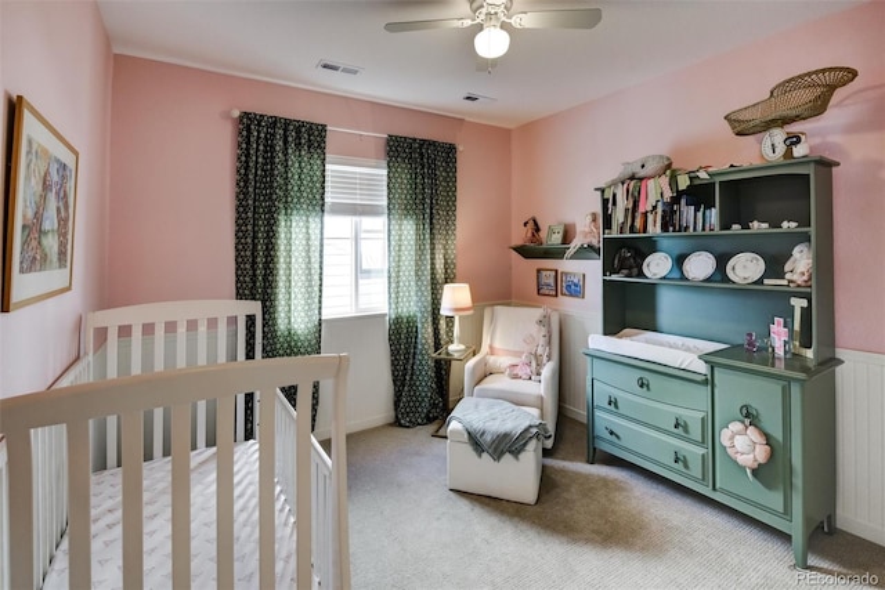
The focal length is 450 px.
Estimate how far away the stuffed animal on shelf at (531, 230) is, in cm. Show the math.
Endpoints: (532, 216), (533, 244)
Actual size ≈ 25.5 cm
Size in pixels = √((533 − 532)² + (244 − 216)²) = 28 px
Depth = focal length × actual size / size in pixels = 450 × 25.5 / 28 = 409.8 cm
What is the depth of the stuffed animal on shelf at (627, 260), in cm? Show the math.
Endpoints: (612, 260), (643, 260)
Actual size ≈ 20.8 cm
Size in pixels = 643 − 612 = 31 px
Depth = focal length × actual size / size in pixels = 450 × 20.8 / 31 = 301.9 cm
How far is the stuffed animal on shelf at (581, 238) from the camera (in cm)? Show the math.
Endpoints: (594, 211), (567, 259)
Actual size ≈ 41.4 cm
Size in pixels = √((594 − 567)² + (259 − 211)²) = 55 px
Depth = focal length × actual size / size in pixels = 450 × 41.4 / 55 = 338.7 cm
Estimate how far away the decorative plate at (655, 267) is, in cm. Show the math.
Endpoints: (641, 265), (673, 265)
Actual size ≈ 20.0 cm
Size in pixels = 673 − 641 = 32 px
Depth = focal length × actual size / size in pixels = 450 × 20.0 / 32 = 281.2 cm
